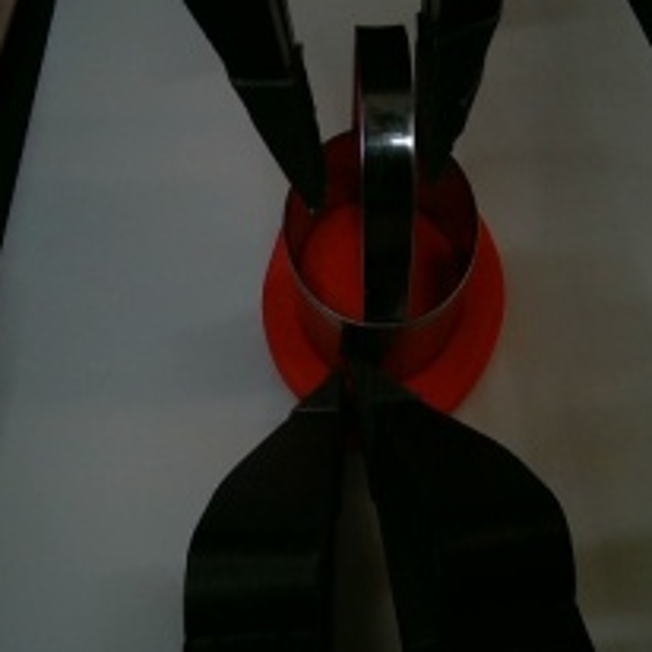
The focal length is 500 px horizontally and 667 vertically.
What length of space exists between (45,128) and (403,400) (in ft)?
0.582

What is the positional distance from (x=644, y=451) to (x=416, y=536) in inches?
3.50

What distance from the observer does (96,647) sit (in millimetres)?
130

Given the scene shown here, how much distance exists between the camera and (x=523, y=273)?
0.519 feet

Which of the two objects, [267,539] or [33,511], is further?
[33,511]

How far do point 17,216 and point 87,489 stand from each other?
0.092 meters

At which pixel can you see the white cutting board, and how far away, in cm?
(112, 349), 16.4 cm

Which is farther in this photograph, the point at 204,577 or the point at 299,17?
the point at 299,17

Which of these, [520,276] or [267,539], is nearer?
[267,539]

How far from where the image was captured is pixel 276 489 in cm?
8.5

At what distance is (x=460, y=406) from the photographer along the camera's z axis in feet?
0.468

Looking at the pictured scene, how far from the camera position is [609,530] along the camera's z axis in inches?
5.04

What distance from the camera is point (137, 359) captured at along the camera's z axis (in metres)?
0.161

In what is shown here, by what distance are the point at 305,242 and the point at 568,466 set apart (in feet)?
0.288

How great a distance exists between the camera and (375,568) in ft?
0.423

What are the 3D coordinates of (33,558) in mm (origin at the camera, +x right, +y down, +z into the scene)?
(-82, 49, 140)

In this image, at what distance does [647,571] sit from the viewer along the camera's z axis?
0.124 metres

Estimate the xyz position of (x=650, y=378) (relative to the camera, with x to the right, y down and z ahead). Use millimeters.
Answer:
(96, 12, 143)
